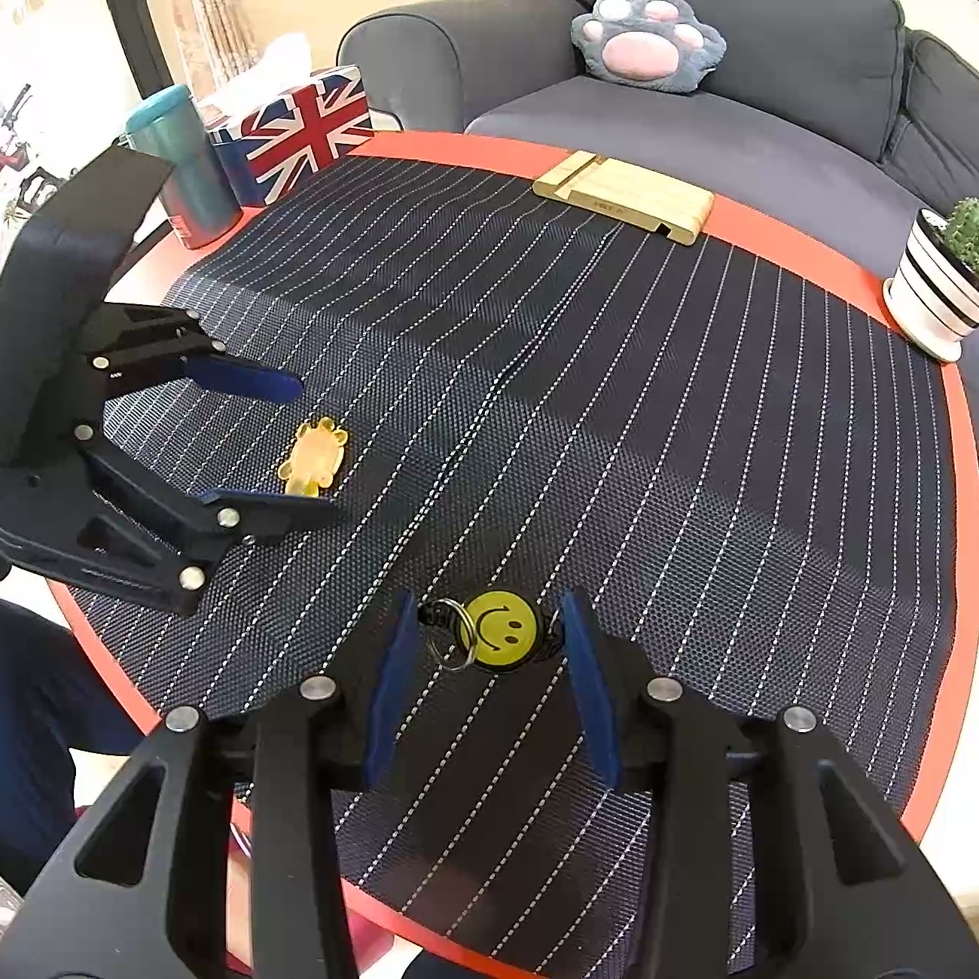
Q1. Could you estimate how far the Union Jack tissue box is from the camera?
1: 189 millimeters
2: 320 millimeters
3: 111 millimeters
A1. 2

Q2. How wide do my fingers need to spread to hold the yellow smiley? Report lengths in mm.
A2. 16 millimeters

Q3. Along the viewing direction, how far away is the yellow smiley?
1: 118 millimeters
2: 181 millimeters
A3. 1

